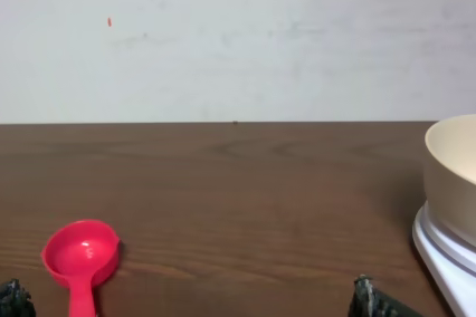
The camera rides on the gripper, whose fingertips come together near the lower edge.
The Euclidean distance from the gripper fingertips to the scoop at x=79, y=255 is 27.0 cm.
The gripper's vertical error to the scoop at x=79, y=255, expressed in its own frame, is 14.2 cm down.
